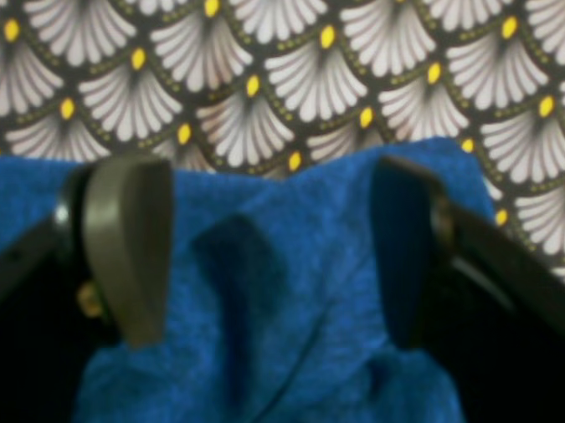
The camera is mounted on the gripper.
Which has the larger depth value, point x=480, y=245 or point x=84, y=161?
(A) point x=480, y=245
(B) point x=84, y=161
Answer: B
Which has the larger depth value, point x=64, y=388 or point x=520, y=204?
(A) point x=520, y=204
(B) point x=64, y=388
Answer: A
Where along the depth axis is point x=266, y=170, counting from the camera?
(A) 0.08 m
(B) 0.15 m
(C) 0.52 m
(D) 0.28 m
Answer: B
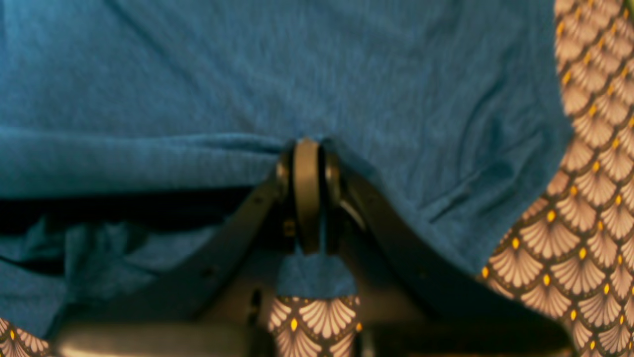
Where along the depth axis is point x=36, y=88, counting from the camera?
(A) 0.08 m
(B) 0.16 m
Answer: B
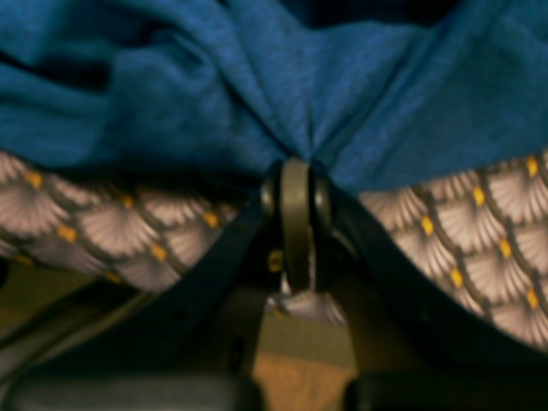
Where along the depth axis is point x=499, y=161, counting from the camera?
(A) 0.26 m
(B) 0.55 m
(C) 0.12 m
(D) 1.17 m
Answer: C
